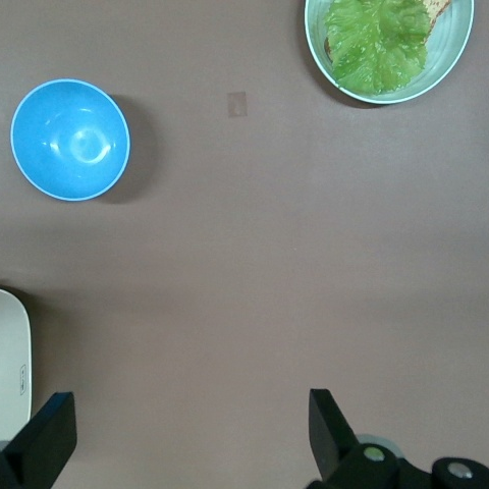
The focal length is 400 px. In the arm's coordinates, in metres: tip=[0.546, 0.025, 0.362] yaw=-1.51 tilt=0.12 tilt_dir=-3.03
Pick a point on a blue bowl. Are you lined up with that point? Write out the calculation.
Blue bowl: pixel (69, 134)
Where the gripper would land: (209, 238)
Error right in the image ~ -0.169 m
Error up in the image ~ 0.136 m
Image right, in the arm's axes = (cos(yaw), sin(yaw)) = (cos(-1.51), sin(-1.51)) = (0.061, -0.998)
Image up, in the arm's axes = (-sin(yaw), cos(yaw)) = (0.998, 0.061)
Move = error right * image right + error up * image up = -0.169 * (0.061, -0.998) + 0.136 * (0.998, 0.061) = (0.125, 0.177) m
Goal = tip + move = (0.546, 0.025) + (0.125, 0.177) = (0.671, 0.202) m
Distance to move = sqrt(0.125**2 + 0.177**2) = 0.217 m
Lined up (within 0.02 m)? 0.217 >= 0.02, so no
